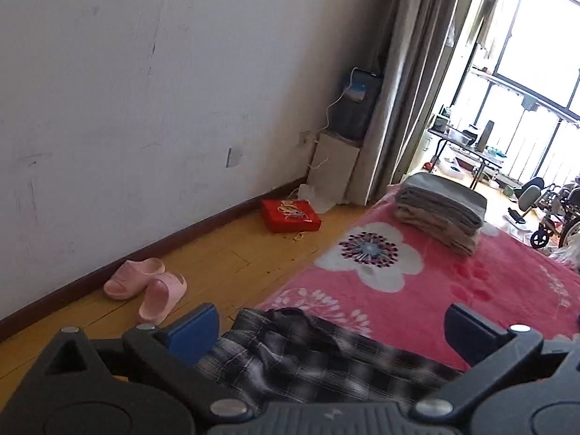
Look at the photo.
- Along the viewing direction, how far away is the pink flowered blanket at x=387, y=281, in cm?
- 66.4 centimeters
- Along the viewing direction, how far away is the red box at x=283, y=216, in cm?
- 158.6 centimeters
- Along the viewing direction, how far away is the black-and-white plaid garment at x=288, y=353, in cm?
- 43.4 centimeters
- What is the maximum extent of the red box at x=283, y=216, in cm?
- 27.2 centimeters
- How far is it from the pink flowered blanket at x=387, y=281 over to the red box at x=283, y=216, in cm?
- 99.1 centimeters
